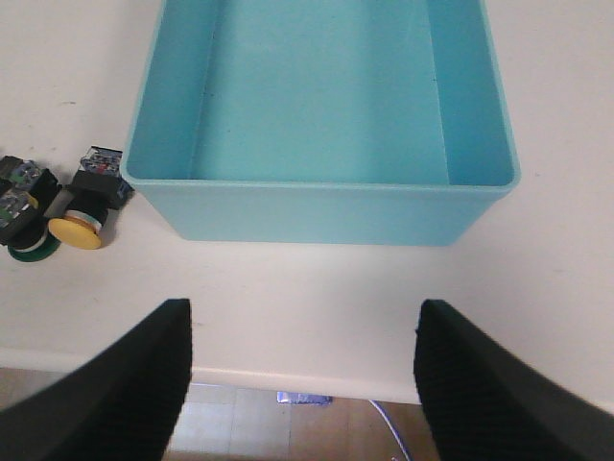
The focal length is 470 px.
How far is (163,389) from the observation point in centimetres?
9.5

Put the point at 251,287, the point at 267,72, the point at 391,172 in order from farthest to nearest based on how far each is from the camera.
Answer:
the point at 267,72 > the point at 391,172 > the point at 251,287

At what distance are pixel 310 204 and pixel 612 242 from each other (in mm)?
246

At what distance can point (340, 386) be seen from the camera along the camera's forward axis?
32.0 cm

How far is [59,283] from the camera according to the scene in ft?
1.157

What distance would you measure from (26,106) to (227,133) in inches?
7.41

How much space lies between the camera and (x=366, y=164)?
393 millimetres

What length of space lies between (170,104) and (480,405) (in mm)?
320

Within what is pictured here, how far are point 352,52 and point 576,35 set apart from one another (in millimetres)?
221

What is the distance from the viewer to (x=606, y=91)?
0.435 metres

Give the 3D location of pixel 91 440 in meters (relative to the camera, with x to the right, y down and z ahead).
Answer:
(-0.028, 0.030, 0.064)

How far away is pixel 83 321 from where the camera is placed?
13.38 inches

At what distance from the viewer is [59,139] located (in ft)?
1.358

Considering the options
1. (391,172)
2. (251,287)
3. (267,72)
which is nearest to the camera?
(251,287)

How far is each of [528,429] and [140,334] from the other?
68 millimetres

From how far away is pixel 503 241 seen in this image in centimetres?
36.7

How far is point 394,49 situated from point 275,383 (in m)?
0.318

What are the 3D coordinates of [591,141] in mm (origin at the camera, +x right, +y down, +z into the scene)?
(247, -67, 410)

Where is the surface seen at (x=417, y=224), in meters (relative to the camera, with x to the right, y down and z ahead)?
(0.078, 0.003, 0.322)

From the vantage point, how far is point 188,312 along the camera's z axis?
0.365ft

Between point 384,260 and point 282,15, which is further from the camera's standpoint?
point 282,15

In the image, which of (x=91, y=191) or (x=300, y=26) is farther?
(x=300, y=26)

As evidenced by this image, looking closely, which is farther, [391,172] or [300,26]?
[300,26]
